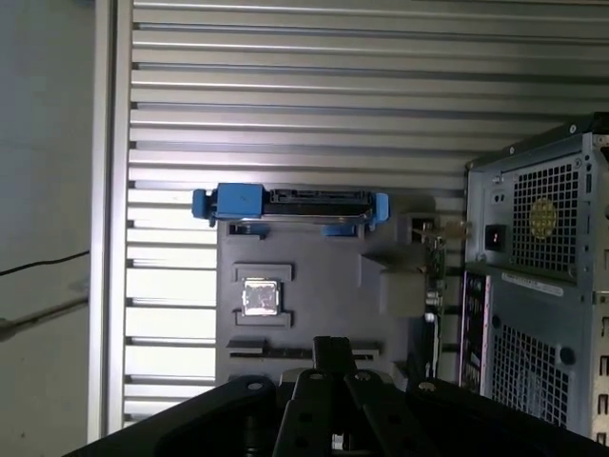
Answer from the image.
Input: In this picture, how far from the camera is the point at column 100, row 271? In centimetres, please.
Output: About 37.5 centimetres from the camera.
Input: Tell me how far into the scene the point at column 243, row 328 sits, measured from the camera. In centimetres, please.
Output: About 36.8 centimetres.
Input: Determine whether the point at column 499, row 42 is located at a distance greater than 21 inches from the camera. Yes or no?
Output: no
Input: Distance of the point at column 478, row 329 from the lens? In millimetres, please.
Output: 339 millimetres, roughly.
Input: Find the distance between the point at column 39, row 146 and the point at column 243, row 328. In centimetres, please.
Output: 123.0 centimetres
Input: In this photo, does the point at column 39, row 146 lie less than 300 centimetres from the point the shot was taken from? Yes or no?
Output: yes
